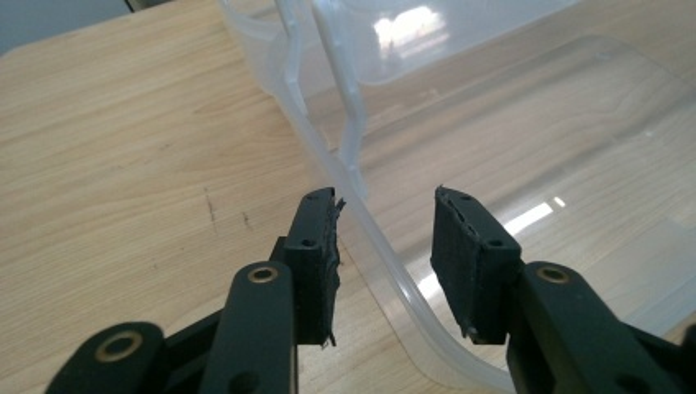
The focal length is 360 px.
Operator: Please identify which of point (627, 18) and point (71, 27) is nearest the camera. Reply in plain English.
Robot: Point (627, 18) is closest.
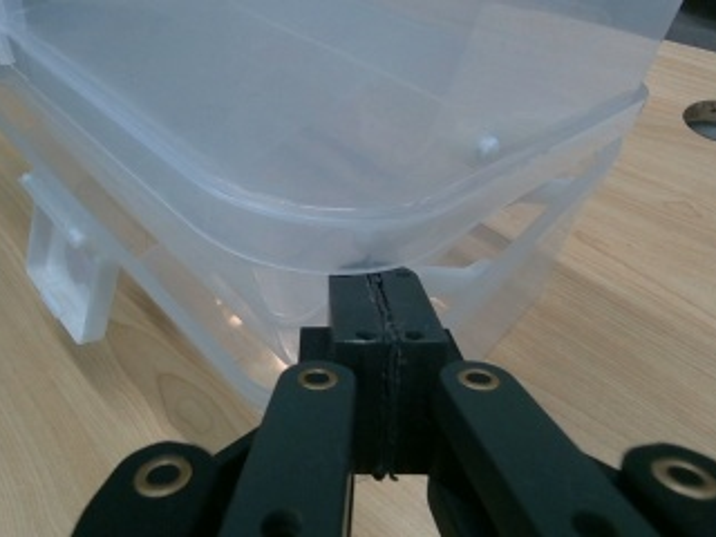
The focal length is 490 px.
Operator: Please identify which of point (674, 70) and point (106, 336) is nearest the camera. Reply in plain English.
Robot: Point (106, 336) is closest.
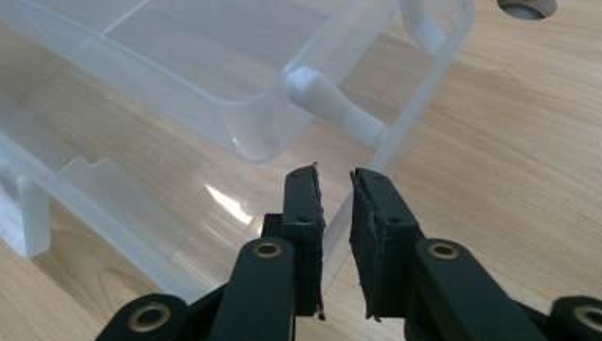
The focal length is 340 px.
Operator: Please identify which of point (532, 21) and point (440, 112) is nearest the camera. Reply in plain English.
Robot: Point (440, 112) is closest.
